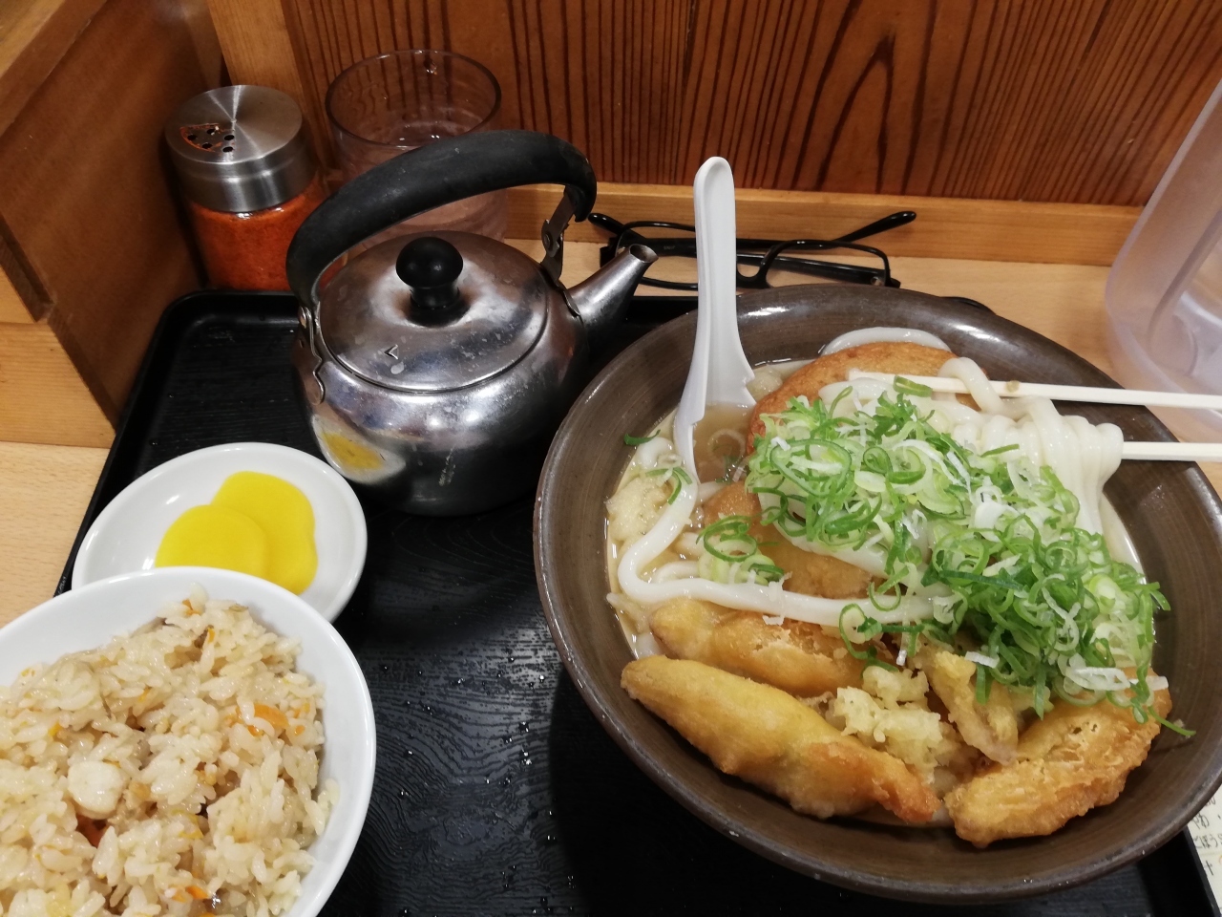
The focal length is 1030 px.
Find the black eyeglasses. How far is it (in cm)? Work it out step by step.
Position in the image: (755, 254)
Endpoints: (601, 249), (890, 262)
Apparent size = sqrt((890 - 601)**2 + (262 - 249)**2) = 289 px
Real size ~ 14.1 cm
Distance = focal length * real size / apparent size = 1030 * 14.1 / 289 = 50.3 cm
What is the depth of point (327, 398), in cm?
37.0
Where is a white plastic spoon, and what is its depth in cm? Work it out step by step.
Position in the image: (714, 310)
Endpoints: (697, 479), (719, 157)
Apparent size = sqrt((719 - 697)**2 + (479 - 157)**2) = 323 px
Real size ~ 11.4 cm
Distance = focal length * real size / apparent size = 1030 * 11.4 / 323 = 36.4 cm
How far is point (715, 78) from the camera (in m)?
0.452
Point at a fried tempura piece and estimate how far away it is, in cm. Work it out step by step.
Position in the image: (775, 741)
Endpoints: (623, 671), (932, 817)
Apparent size = sqrt((932 - 623)**2 + (817 - 671)**2) = 342 px
Real size ~ 9.7 cm
Distance = focal length * real size / apparent size = 1030 * 9.7 / 342 = 29.2 cm
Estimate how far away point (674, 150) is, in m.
0.489
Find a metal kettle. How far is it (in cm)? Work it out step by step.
Position in the image: (449, 326)
Endpoints: (397, 505), (504, 131)
Apparent size = sqrt((504 - 397)**2 + (505 - 131)**2) = 389 px
Real size ~ 13.9 cm
Distance = focal length * real size / apparent size = 1030 * 13.9 / 389 = 36.8 cm
